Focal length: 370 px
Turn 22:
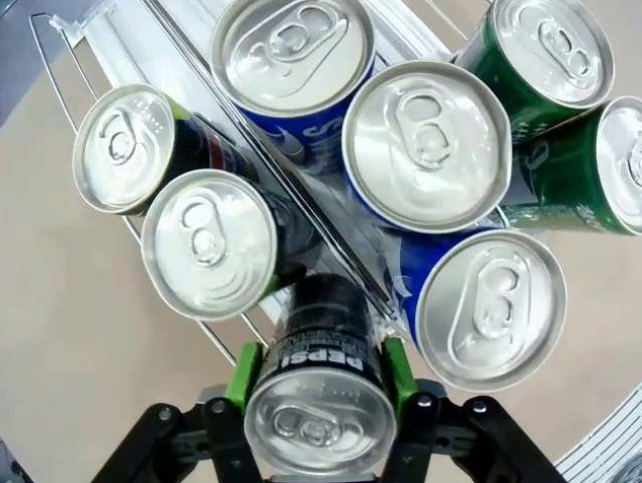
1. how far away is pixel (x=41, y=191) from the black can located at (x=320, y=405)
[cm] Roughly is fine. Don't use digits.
thirty-one centimetres
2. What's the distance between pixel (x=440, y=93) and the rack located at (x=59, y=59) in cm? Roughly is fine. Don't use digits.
thirty-five centimetres
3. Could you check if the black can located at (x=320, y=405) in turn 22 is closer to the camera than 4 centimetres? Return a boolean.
false
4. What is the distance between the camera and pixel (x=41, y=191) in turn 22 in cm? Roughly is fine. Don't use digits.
twenty-six centimetres
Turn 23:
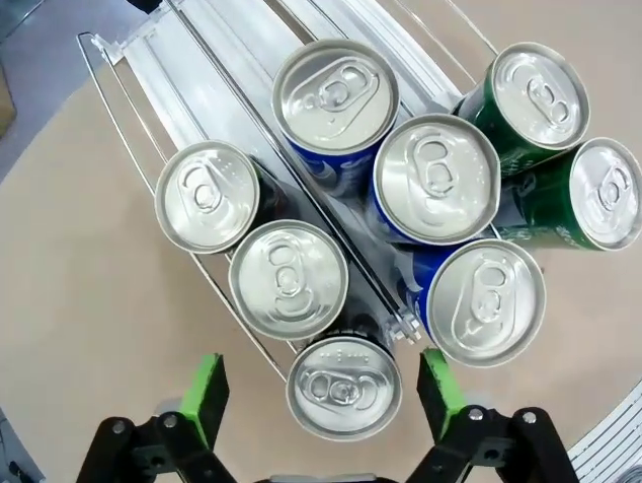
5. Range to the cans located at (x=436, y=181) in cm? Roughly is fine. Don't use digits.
thirteen centimetres
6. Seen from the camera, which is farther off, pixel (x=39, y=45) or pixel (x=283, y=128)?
pixel (x=39, y=45)
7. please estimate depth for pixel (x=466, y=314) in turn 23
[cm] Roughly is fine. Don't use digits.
thirteen centimetres
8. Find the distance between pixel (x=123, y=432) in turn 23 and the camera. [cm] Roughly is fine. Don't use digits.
eight centimetres
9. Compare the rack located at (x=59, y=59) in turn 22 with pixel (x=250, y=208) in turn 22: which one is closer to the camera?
pixel (x=250, y=208) in turn 22
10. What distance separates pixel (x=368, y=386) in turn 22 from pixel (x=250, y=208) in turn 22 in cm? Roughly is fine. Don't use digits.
seven centimetres
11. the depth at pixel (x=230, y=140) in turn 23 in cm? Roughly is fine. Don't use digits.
twenty-eight centimetres
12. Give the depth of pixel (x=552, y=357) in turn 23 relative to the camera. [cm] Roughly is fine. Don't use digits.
twenty-six centimetres
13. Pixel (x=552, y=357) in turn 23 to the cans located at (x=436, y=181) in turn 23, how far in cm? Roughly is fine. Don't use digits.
twenty-four centimetres
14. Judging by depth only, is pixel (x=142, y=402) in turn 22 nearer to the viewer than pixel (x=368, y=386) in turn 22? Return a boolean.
false
